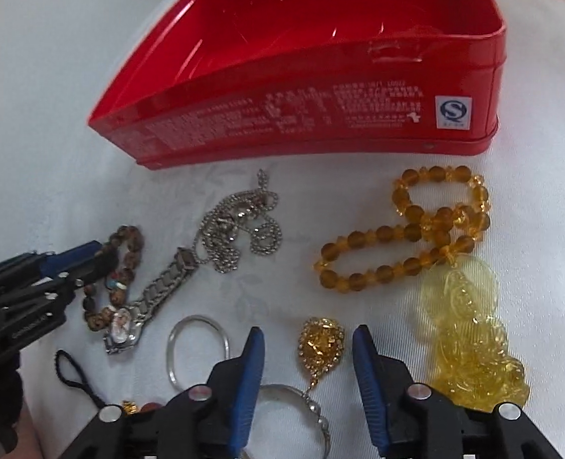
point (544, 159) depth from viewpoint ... 4.2in
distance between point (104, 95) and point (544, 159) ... 11.2in
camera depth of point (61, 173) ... 14.6in
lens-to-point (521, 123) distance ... 4.6in
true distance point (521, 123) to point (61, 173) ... 20.5in
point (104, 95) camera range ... 7.5in
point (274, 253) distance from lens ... 6.0in
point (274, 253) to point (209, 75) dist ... 3.6in
